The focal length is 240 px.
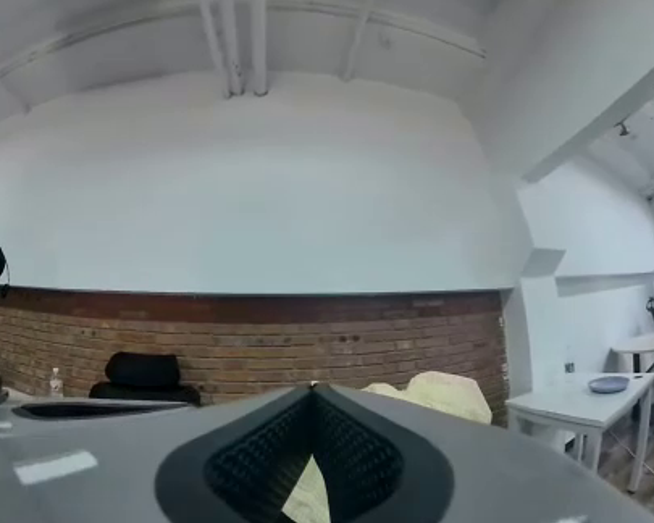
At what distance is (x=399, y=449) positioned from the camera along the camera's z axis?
6.0 centimetres

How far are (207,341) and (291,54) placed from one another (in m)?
2.026

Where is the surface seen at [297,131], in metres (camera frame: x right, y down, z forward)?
(-0.179, -0.828, 1.443)

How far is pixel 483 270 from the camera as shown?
4.574 feet

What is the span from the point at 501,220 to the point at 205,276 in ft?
6.193

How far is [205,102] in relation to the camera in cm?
141.3

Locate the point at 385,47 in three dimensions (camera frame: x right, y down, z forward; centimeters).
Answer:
(44.4, -158.5, 146.2)

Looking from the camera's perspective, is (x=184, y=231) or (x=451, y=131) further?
(x=451, y=131)

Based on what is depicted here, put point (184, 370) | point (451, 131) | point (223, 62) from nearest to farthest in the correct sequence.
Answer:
point (184, 370) < point (223, 62) < point (451, 131)

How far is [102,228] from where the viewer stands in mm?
1071

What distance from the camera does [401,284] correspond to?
1.273m

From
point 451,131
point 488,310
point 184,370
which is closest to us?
point 184,370

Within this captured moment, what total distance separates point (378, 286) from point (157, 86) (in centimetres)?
216.4

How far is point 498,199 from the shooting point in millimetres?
1527

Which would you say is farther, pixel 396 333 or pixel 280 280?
pixel 396 333

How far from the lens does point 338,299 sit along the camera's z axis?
1.323m

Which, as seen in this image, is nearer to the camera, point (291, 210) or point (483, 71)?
point (291, 210)

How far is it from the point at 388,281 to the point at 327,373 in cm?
58.4

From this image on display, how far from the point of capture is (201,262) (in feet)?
3.693

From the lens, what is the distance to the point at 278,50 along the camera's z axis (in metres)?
1.454

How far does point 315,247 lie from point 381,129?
1.006 meters

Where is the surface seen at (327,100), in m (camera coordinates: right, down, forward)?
(0.009, -1.149, 1.571)

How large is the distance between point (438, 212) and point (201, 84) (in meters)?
1.908
